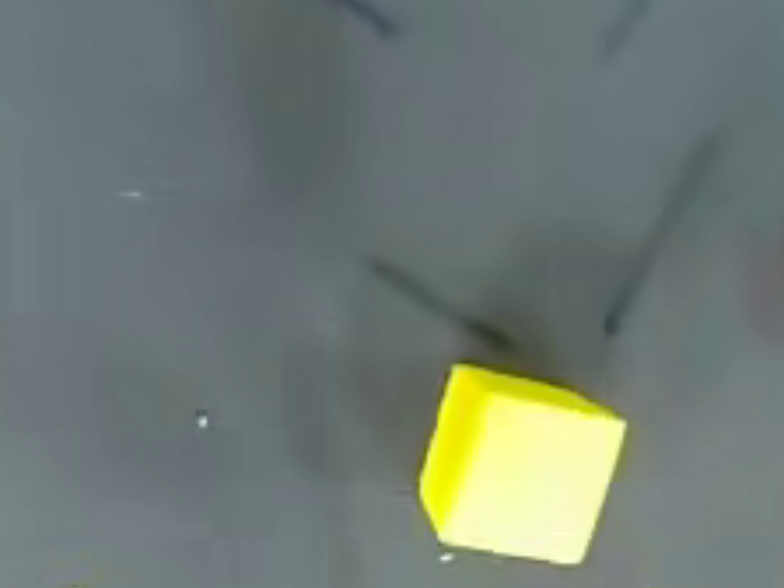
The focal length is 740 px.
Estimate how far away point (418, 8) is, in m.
0.150
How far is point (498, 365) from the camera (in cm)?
16.2
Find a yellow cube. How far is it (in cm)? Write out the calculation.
Position in the image: (519, 467)
Endpoints: (497, 550), (541, 387)
Size in pixels = √((541 - 497)² + (550 - 387)²) = 169 px
Real size ≈ 3.1 cm
Distance = focal length × real size / size in pixels = 740 × 3.1 / 169 = 13.6 cm
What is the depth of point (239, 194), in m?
0.152
